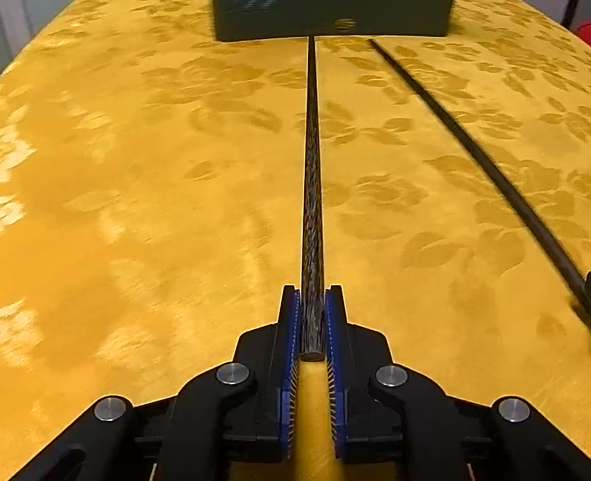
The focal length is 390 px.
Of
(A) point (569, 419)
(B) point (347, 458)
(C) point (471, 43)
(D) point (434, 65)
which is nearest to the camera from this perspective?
(B) point (347, 458)

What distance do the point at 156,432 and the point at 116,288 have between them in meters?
0.08

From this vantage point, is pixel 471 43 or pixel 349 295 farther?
pixel 471 43

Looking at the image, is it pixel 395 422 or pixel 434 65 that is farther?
pixel 434 65

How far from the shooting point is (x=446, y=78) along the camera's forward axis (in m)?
0.25

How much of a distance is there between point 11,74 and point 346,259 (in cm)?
31.4

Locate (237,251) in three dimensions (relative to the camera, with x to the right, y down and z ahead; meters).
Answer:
(-0.022, 0.004, 0.149)

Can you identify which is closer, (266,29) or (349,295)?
(349,295)

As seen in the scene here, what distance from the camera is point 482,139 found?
0.662ft

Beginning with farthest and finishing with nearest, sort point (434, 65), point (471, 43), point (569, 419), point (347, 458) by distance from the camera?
point (471, 43) > point (434, 65) > point (569, 419) > point (347, 458)

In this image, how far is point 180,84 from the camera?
226mm

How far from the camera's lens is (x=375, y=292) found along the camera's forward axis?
13.9cm

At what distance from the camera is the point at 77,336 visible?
0.12 metres

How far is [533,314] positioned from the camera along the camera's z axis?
13.2 cm

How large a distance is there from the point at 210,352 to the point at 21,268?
0.301ft

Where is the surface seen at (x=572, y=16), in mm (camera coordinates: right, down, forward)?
(1533, -1198, 1501)

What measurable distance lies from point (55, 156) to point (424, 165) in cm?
19.5

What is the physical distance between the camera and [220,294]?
0.449 ft

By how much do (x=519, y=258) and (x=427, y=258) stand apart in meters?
0.04

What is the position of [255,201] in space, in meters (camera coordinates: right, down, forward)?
(-0.017, -0.016, 0.165)

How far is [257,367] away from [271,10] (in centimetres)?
26.3

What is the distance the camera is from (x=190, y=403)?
0.07 meters

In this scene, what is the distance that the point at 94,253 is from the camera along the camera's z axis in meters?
0.14
